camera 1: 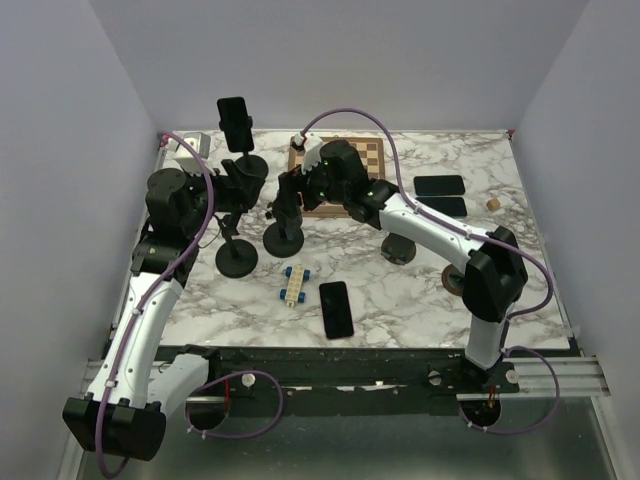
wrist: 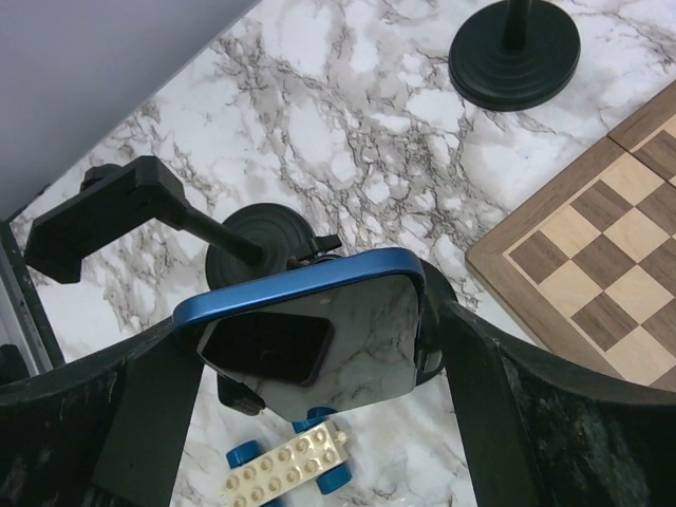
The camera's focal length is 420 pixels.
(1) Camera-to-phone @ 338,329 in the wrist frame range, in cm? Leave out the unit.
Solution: 12.9
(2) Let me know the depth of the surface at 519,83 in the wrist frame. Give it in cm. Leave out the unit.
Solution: 36.0
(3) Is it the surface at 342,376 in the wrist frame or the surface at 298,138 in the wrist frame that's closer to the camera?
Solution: surface at 342,376 in the wrist frame
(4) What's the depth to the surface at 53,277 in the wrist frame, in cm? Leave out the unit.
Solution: 19.4
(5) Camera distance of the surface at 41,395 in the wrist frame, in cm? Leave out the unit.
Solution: 7.2
